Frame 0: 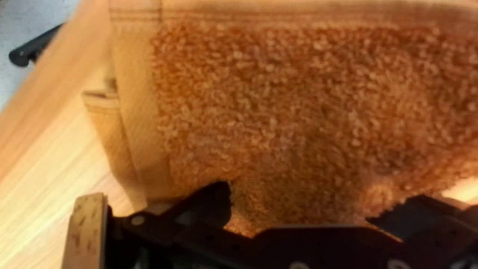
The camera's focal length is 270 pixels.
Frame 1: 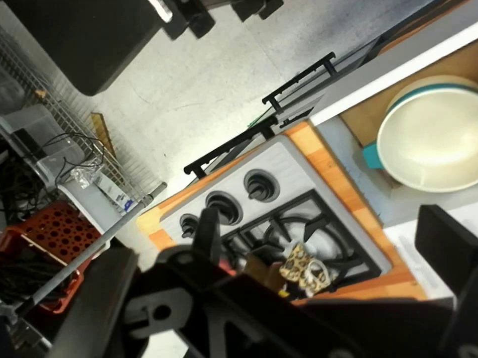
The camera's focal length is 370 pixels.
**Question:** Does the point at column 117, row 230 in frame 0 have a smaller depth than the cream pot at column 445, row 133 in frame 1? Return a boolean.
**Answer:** true

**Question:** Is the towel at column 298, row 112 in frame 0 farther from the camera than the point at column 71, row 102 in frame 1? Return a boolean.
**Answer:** false

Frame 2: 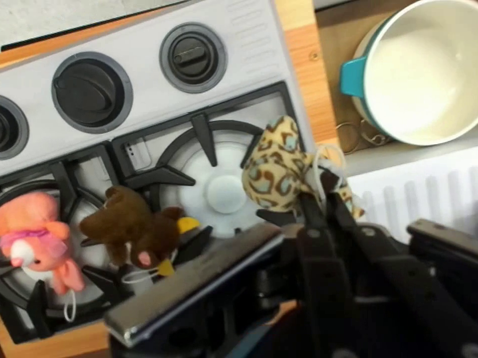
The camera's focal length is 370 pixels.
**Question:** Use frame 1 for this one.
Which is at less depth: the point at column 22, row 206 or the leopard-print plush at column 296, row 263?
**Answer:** leopard-print plush at column 296, row 263

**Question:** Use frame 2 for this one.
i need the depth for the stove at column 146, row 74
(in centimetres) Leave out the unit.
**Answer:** 27.4

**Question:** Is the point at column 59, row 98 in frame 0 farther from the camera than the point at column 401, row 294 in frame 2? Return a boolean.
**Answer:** true

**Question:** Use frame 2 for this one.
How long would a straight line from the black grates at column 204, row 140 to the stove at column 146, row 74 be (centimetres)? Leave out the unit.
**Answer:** 6.6

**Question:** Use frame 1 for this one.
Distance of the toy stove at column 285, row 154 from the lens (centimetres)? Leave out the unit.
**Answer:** 42.7

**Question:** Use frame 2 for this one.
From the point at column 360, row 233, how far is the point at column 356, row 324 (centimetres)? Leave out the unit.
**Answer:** 5.3

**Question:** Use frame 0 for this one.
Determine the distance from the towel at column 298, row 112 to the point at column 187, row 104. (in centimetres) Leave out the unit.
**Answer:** 4.3

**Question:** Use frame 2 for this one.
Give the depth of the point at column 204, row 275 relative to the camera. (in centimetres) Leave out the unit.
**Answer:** 10.3

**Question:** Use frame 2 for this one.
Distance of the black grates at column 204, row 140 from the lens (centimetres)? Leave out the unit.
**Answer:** 26.4

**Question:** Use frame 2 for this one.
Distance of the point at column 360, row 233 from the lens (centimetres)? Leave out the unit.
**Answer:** 12.4

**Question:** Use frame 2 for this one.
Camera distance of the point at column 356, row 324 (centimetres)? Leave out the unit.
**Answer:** 7.6

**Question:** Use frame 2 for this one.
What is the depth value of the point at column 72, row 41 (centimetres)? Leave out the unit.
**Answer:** 27.8

